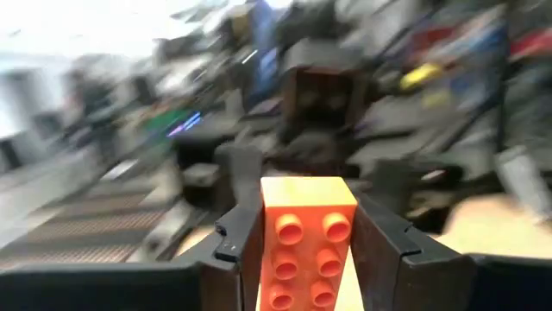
what depth is the point at (191,226) at
(in m) -> 0.67
what depth is the point at (147,52) at
(in m) -> 3.62
what depth is the point at (144,181) at
(in m) -> 3.66
what depth is the point at (404,250) at
(in m) -> 0.06
what depth is the point at (125,92) at
(in m) -> 3.66
what depth is the point at (75,169) at
(in m) -> 3.65
Report the depth value at the point at (109,27). (in m) -> 3.49
